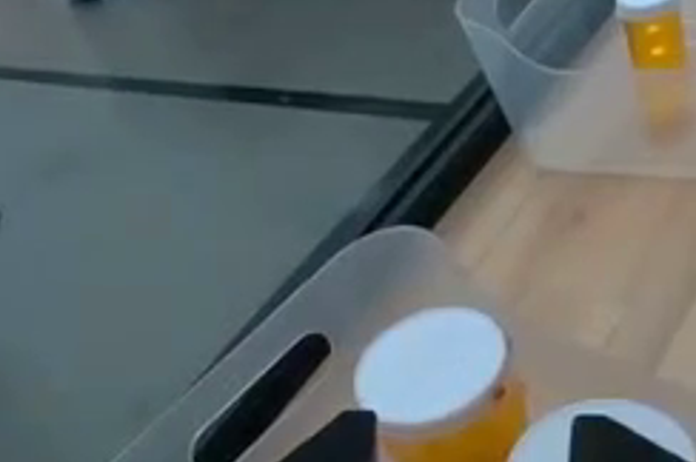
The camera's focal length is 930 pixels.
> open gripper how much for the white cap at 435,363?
4.3 cm.
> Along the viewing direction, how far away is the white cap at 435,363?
26.7 cm.
